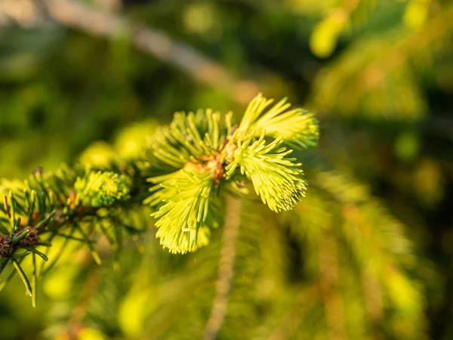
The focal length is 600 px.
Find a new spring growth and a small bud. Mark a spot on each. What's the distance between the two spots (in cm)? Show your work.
New spring growth: pixel (225, 162), depth ≈ 20.1 cm
Small bud: pixel (101, 188), depth ≈ 20.2 cm
Gap in the image plane ≈ 4.2 cm
Depth gap = 20.2 − 20.1 = 0.1 cm
Straight-line distance = √(gap in the image plane² + depth gap²) = √(4.2² + 0.1²) = 4.2 cm
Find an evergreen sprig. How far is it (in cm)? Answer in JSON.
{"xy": [270, 171], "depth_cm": 18.7}
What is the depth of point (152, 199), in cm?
21.8
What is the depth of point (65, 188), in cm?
21.9
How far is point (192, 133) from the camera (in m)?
0.218
